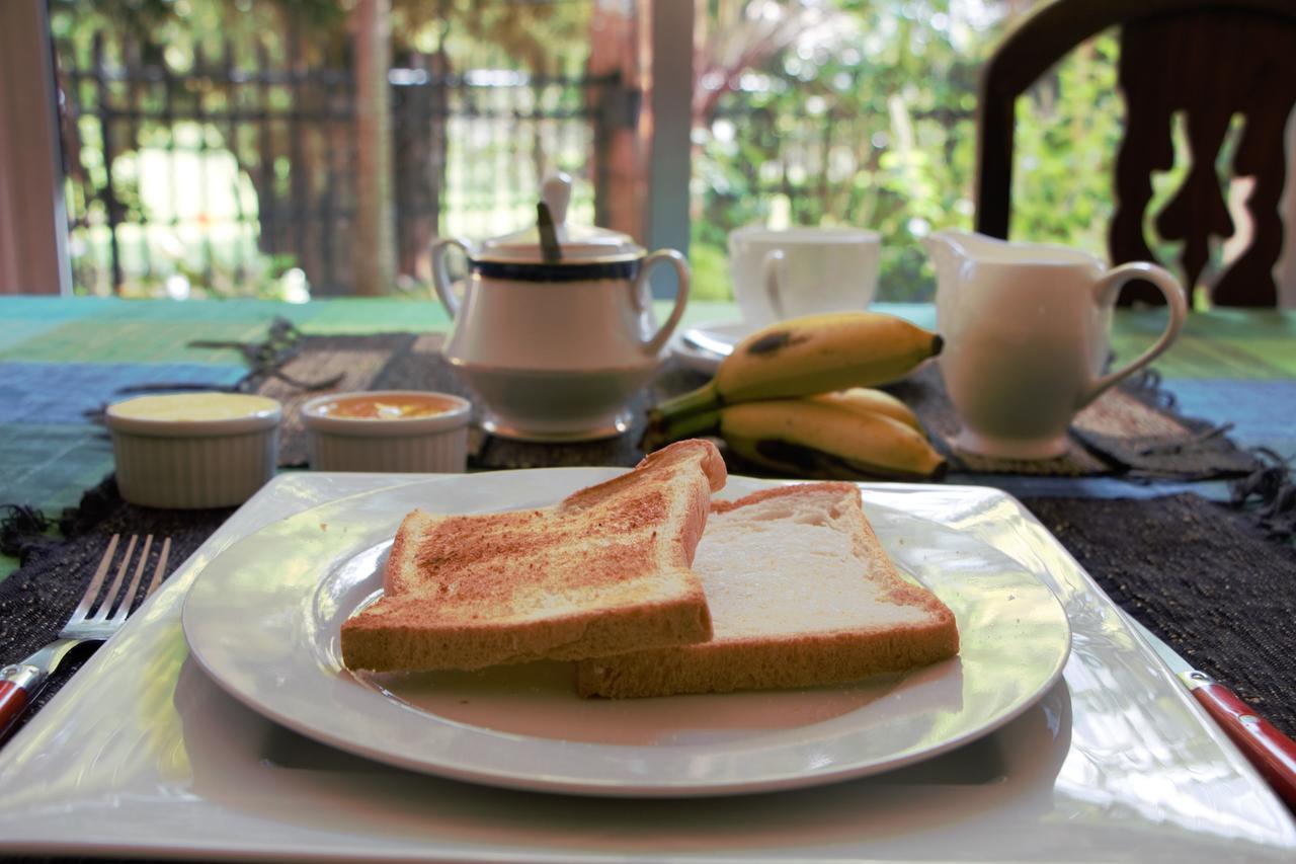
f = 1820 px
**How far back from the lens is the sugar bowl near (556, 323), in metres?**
0.855 m from the camera.

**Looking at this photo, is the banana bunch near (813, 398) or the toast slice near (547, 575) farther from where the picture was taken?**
Farther: the banana bunch

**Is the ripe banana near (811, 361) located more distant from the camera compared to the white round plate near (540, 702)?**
Yes.

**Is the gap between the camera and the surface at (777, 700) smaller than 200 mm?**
No.

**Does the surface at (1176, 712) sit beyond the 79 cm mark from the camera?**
No.

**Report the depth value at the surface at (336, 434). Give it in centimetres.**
77.2 cm.

